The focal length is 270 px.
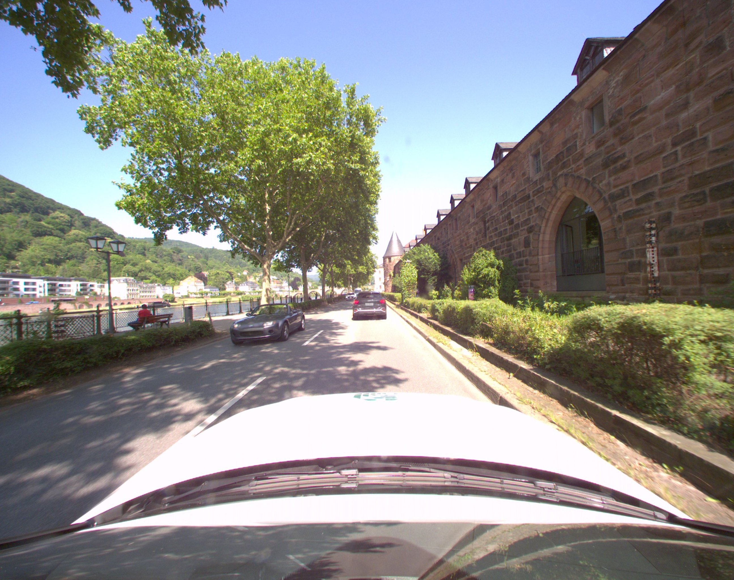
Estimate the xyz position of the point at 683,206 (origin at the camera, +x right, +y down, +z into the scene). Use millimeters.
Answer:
(8640, -2255, 7629)

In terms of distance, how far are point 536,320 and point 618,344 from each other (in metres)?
1.62

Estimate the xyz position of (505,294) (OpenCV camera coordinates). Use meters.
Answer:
(7.42, 0.36, 15.28)

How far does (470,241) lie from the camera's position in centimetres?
2326

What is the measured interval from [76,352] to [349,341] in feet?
19.6

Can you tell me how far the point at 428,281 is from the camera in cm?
2952

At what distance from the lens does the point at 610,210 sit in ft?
32.3

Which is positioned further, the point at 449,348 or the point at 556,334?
the point at 449,348

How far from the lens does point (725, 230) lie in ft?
22.2

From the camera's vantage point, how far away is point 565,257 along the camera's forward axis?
42.9 feet

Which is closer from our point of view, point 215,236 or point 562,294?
point 562,294

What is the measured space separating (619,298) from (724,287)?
3566mm

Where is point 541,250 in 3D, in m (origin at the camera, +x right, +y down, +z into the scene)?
(8.61, -1.89, 13.94)

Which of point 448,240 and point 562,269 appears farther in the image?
point 448,240

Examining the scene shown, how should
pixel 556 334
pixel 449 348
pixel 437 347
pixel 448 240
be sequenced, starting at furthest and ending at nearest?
pixel 448 240 → pixel 437 347 → pixel 449 348 → pixel 556 334

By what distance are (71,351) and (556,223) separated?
1744 centimetres

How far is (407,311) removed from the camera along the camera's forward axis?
16516 mm

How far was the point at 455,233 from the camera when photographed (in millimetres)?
27023

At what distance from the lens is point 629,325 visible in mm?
2482

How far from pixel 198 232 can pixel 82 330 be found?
18.8 meters

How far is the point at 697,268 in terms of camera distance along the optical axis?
24.3 ft

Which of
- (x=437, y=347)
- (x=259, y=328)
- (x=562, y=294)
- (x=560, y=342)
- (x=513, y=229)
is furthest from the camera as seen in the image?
(x=513, y=229)

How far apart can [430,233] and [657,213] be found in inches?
1116
